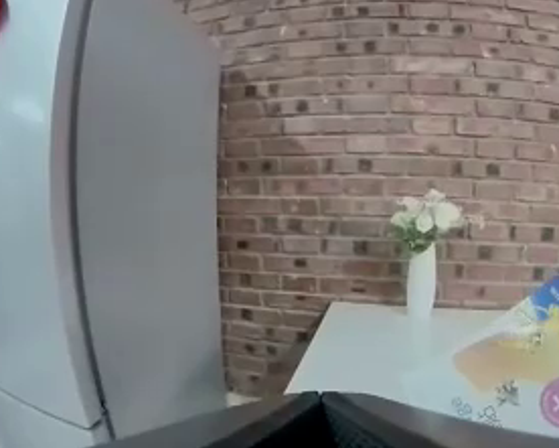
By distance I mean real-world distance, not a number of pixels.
- Pixel (474, 151) to pixel (507, 57), how far?
- ~12.5 in
- Range to pixel (59, 430)?
- ~17.8 in
- Between pixel (124, 367) and pixel (507, 57), which is nearer the lens?
- pixel (124, 367)
- farther from camera: pixel (474, 151) than pixel (250, 187)?
- no
- Find the depth of pixel (272, 355).
- ~39.2 in
- Could you estimate how far pixel (353, 197) is from the camera?
- ~34.3 in
